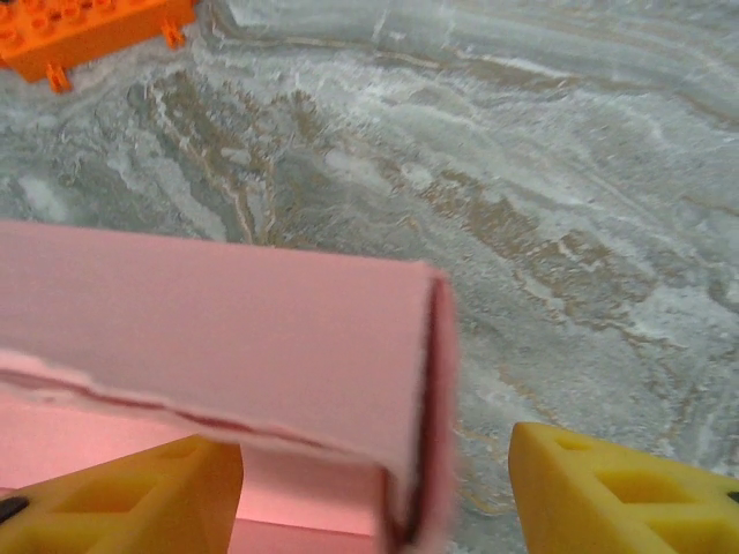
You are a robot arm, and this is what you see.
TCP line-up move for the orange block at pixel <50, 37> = Left: 6.4 inches and up: 3.4 inches
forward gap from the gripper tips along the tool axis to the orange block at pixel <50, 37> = 7.4 inches
